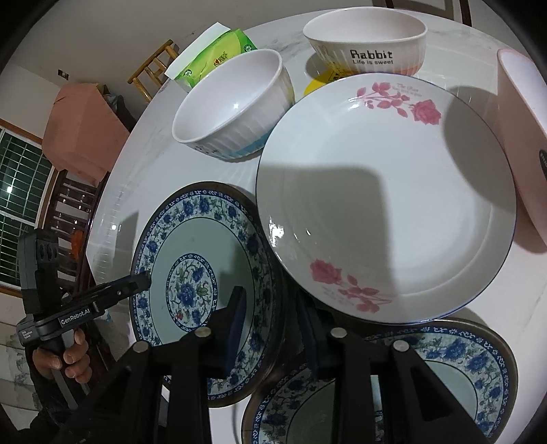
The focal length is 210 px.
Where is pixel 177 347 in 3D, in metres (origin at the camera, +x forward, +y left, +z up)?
(0.067, 0.035, -0.043)

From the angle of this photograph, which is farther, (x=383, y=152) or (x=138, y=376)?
(x=383, y=152)

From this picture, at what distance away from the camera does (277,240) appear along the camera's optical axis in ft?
0.393

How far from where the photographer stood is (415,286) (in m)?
0.094

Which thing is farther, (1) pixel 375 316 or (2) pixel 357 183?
(2) pixel 357 183

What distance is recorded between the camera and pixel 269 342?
115mm

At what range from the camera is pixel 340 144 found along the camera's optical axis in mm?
144

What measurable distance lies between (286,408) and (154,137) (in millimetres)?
450

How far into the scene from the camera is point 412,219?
110 millimetres

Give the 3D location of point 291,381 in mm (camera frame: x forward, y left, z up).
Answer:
(104, -13, -87)

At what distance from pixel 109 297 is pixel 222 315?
0.147m

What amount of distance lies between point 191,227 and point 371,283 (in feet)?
0.521

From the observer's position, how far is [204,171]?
8.46 inches

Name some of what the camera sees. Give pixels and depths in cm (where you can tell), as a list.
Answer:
- rose plate (385, 191): 12.2 cm
- pink bowl (523, 143)

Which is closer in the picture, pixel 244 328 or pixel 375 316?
pixel 375 316

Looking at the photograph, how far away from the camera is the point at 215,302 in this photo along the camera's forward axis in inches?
6.24

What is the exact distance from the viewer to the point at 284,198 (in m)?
0.134

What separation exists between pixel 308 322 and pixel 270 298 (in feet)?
0.133
